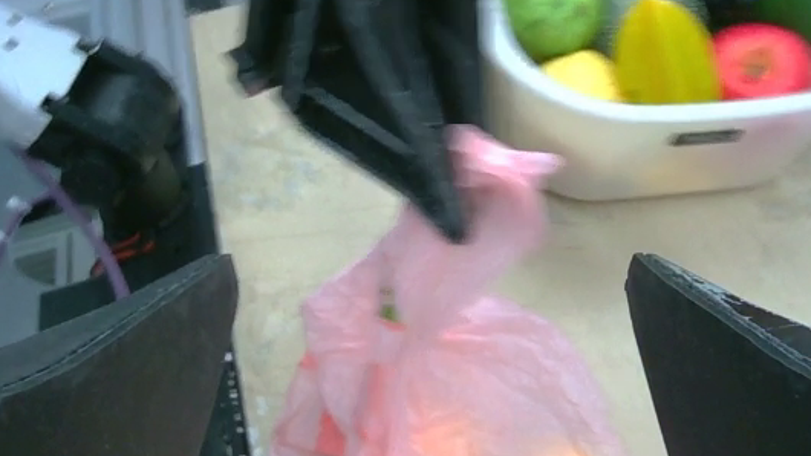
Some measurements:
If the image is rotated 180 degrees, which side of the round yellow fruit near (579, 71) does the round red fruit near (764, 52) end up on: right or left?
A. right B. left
B. left
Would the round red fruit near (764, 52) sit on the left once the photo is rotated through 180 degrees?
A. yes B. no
A. yes
